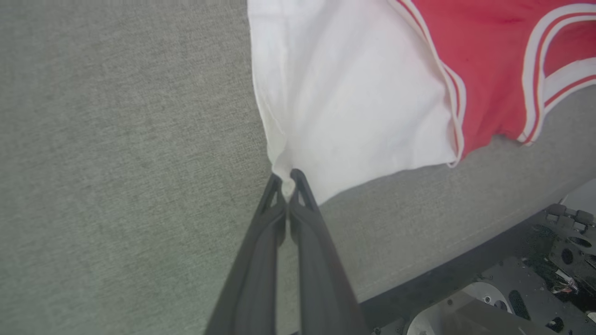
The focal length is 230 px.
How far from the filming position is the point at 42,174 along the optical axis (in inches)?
4.69

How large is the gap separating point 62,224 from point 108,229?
0.083 ft

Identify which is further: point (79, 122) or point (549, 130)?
point (549, 130)

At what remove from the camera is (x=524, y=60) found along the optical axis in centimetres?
14.8

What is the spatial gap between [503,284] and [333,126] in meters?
0.440

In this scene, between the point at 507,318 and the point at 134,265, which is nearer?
the point at 134,265

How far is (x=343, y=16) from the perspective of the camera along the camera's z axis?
13.3cm

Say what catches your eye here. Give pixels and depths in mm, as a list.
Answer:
- dark metal deck (512, 289): 350 mm

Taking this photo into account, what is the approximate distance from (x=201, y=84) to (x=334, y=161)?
3.50 inches

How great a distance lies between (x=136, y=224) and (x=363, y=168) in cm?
13.1

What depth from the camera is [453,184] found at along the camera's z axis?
0.148 m

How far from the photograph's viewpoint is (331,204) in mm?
137

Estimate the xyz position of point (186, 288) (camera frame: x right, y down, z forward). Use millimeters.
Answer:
(-61, 72, 126)

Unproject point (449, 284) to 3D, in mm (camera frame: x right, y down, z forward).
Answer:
(238, 195, 347)

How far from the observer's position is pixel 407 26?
0.141 m

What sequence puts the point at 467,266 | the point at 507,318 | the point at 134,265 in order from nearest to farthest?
1. the point at 134,265
2. the point at 507,318
3. the point at 467,266

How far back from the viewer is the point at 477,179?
0.152 m

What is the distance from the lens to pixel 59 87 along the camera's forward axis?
125 mm
